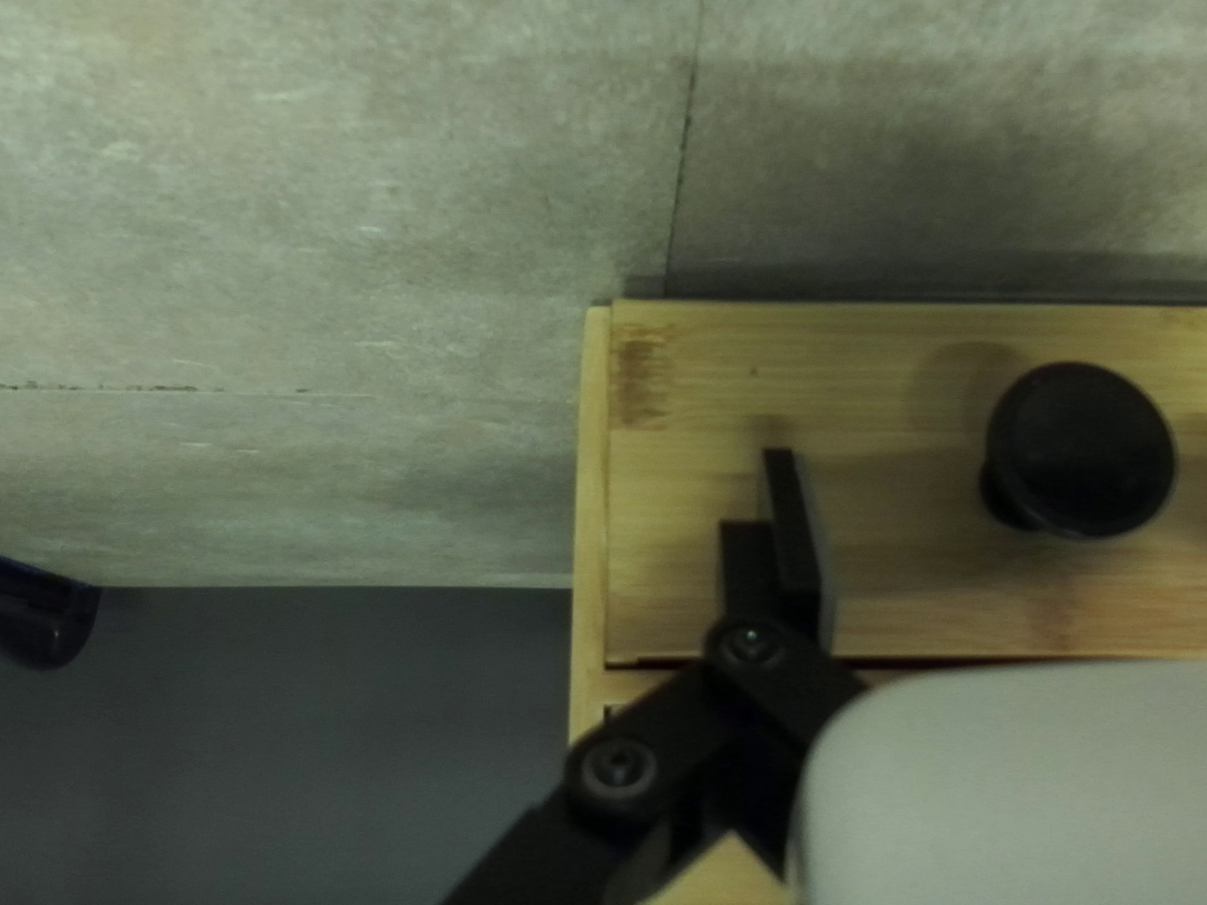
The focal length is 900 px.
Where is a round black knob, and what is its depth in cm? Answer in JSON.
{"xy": [1082, 449], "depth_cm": 16.1}
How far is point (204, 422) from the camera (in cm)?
26.9
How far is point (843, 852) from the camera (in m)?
0.07
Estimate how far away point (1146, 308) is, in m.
0.19
